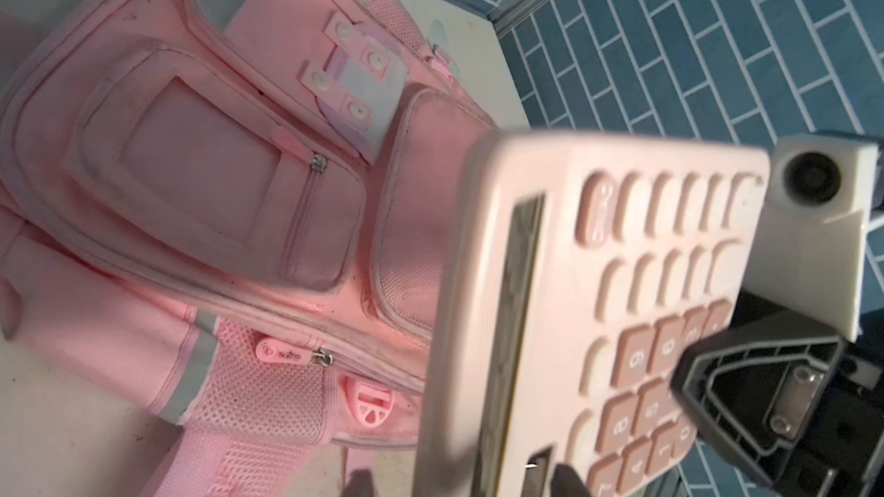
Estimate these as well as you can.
Q: Estimate how far the backpack at (226, 139) sits to the left or right of the gripper tips. Answer in millimeters.
A: left: 133 millimeters
Q: gap between jaw tips and the pink buckle at (369, 400) (millimeters)?
A: around 212 millimeters
Q: Tool tip moves 100 millimeters along its heading. Still short of the backpack at (226, 139) afterwards? Answer yes or no.
A: yes
